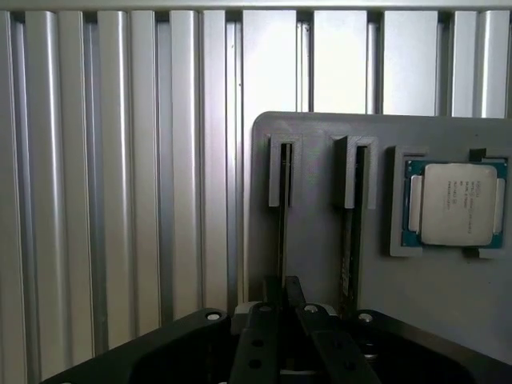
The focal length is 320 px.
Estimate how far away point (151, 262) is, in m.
0.181
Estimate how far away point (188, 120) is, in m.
0.178
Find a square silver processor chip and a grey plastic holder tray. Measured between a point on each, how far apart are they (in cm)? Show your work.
Square silver processor chip: pixel (458, 191), depth ≈ 15.8 cm
Grey plastic holder tray: pixel (446, 291), depth ≈ 17.5 cm
Gap across the image ≈ 5.6 cm
Depth gap = 17.5 - 15.8 = 1.7 cm
Distance = √(gap across the image² + depth gap²) = √(5.6² + 1.7²) = 5.9 cm
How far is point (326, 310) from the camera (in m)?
0.112
